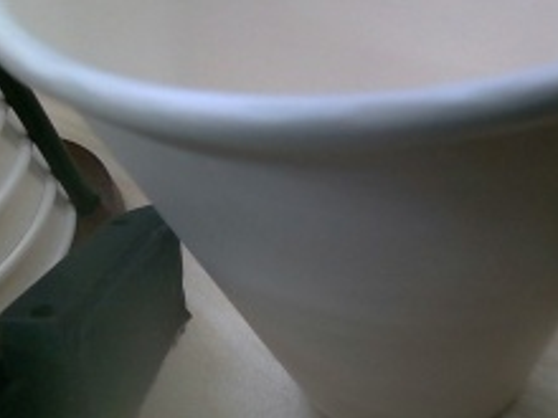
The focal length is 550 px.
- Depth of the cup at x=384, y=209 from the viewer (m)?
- 0.049 m
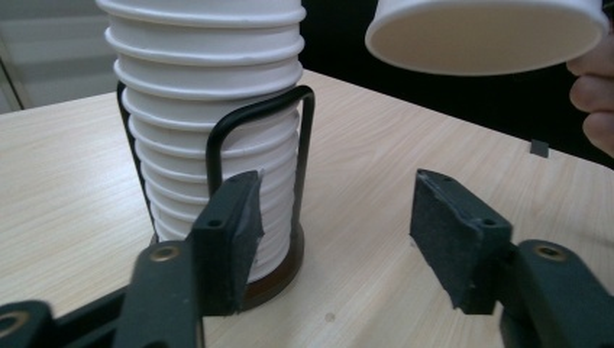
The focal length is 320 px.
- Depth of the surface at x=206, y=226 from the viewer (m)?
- 0.074 m
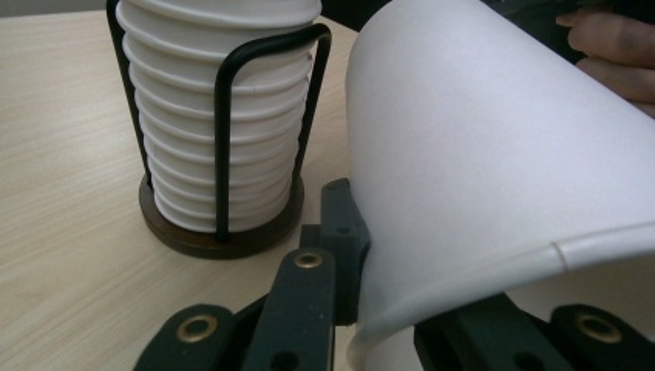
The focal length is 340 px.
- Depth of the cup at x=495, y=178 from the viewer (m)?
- 0.065 m
